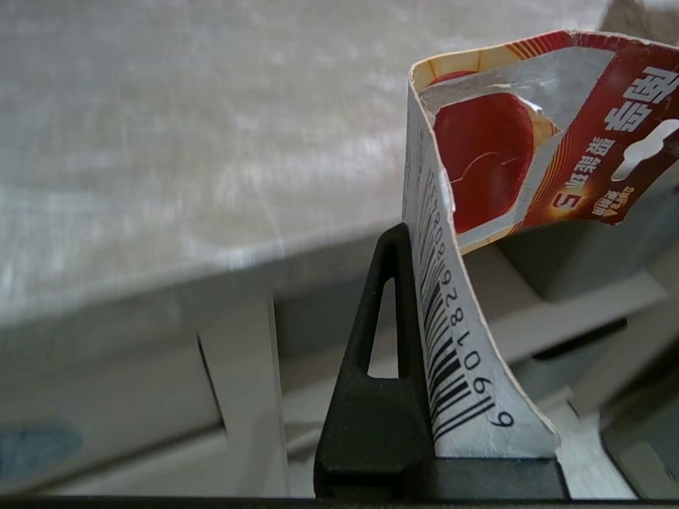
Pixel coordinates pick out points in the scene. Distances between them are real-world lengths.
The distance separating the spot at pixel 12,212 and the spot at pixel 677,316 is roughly 37.8 inches.
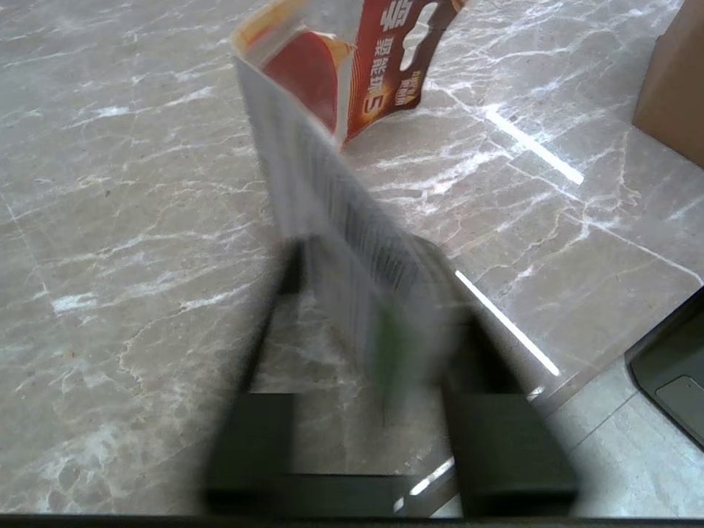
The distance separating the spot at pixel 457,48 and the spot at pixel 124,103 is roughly 6.5 inches.
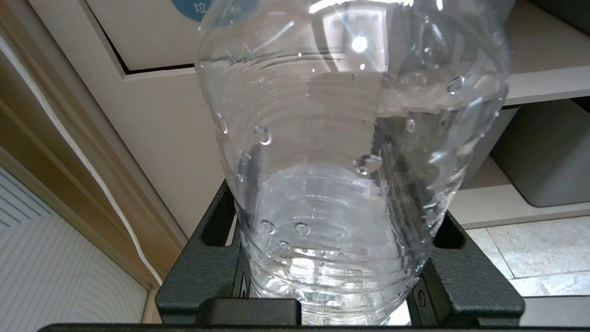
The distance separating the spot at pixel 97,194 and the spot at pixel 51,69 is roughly 8.8 inches.
